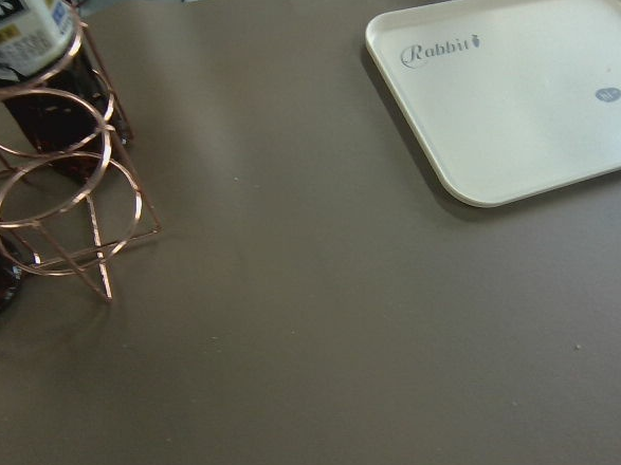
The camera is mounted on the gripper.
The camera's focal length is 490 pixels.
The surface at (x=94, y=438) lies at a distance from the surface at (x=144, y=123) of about 0.243 m.
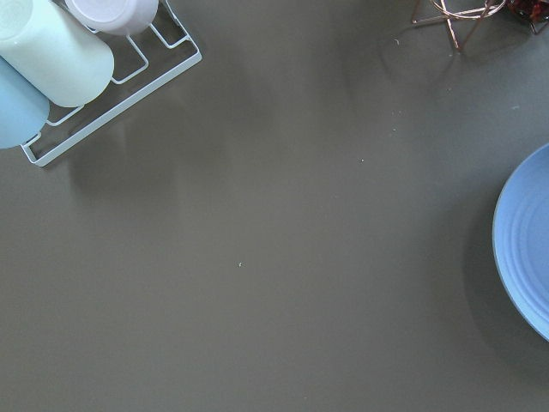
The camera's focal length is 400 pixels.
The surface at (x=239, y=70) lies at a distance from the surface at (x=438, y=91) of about 0.224 m.
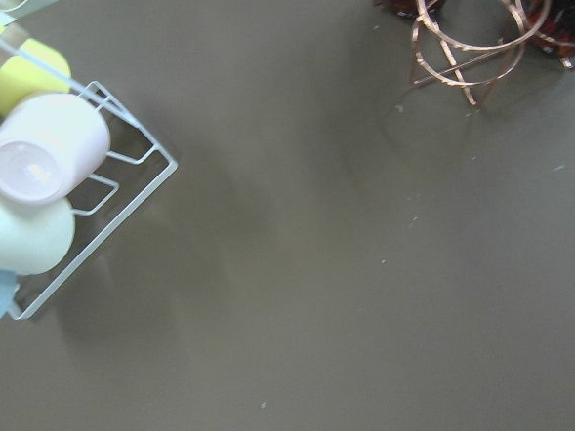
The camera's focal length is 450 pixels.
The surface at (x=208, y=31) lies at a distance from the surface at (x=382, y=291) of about 0.325 m.
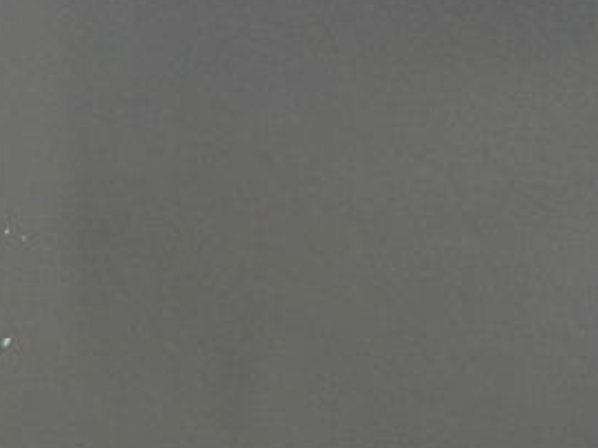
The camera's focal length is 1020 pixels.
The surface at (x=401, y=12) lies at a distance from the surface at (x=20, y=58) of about 0.104 m.
